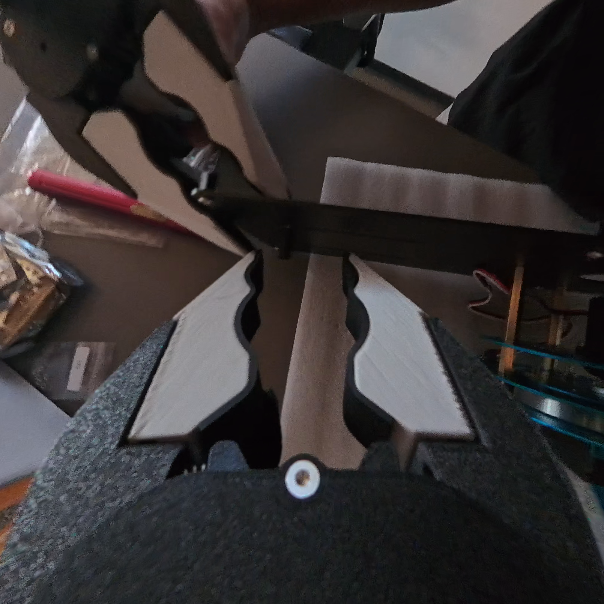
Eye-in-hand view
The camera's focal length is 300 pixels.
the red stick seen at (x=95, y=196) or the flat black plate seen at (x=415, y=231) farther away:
the red stick
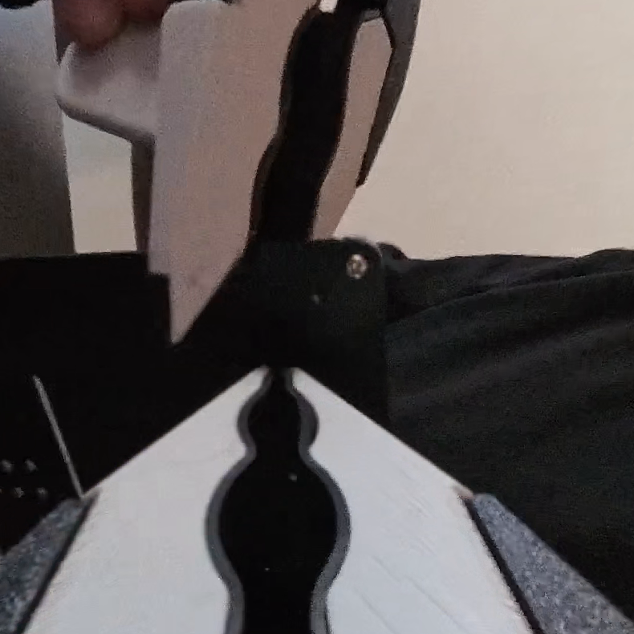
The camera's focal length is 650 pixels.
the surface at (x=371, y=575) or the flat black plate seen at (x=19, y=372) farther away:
the flat black plate seen at (x=19, y=372)
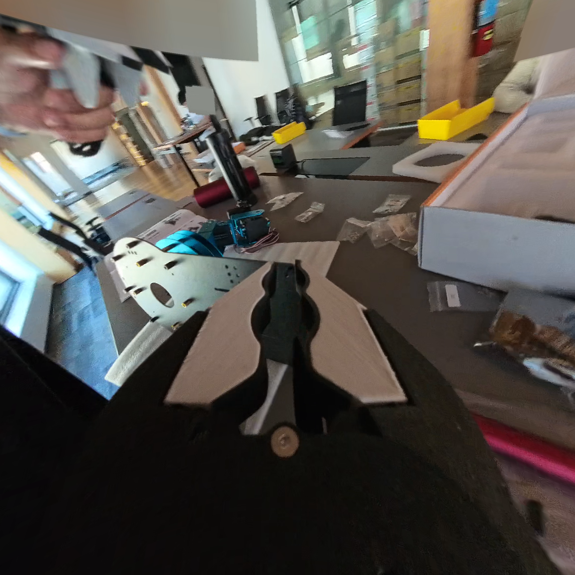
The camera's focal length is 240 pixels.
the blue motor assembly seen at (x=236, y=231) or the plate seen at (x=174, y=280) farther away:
the blue motor assembly
